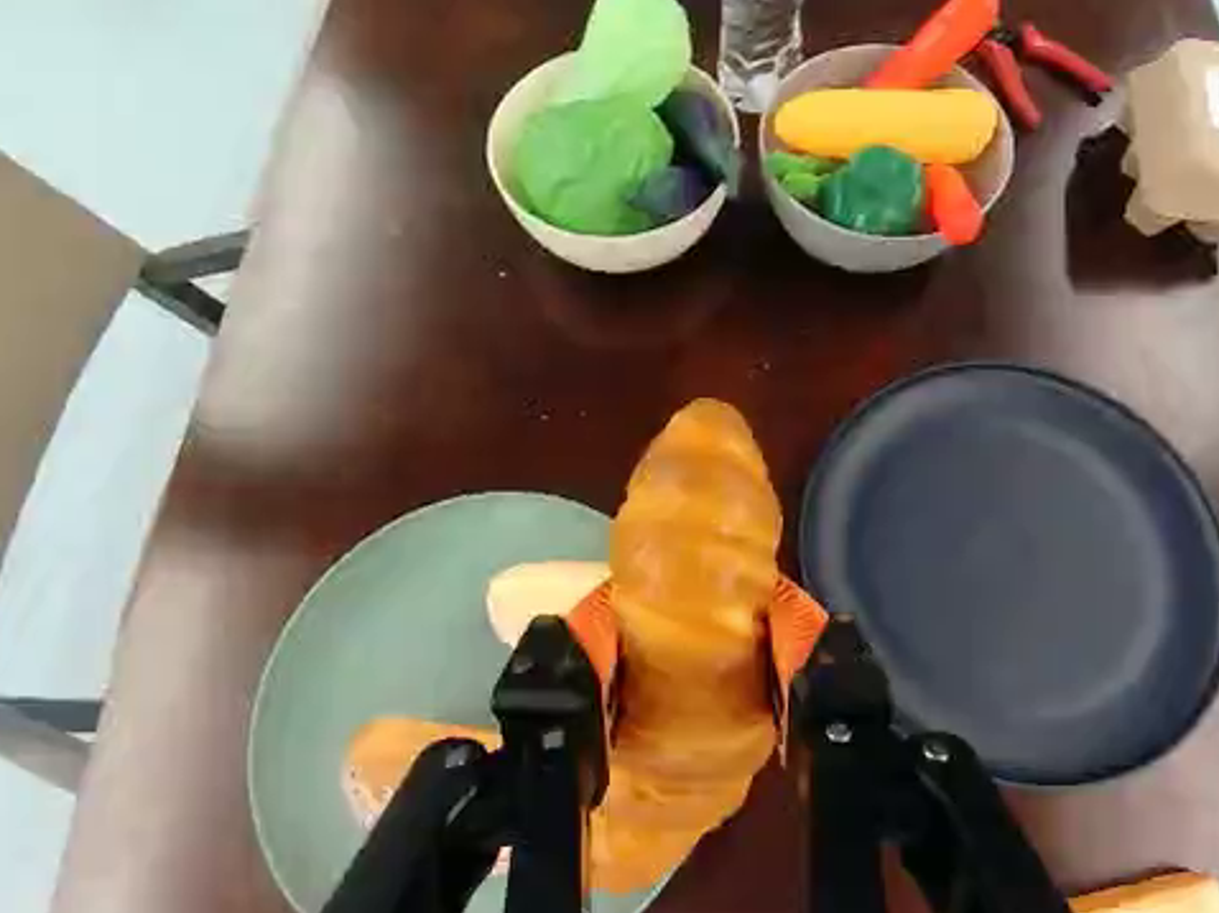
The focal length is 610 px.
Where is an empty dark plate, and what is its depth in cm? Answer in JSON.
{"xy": [1021, 569], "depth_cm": 36.9}
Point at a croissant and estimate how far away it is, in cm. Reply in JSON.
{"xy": [697, 536], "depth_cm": 15.9}
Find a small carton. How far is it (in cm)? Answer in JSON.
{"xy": [1212, 136], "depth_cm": 39.2}
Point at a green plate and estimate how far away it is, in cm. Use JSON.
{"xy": [317, 723], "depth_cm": 34.3}
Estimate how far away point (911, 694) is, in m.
0.34
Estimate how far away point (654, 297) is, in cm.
43.7
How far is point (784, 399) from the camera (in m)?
0.41
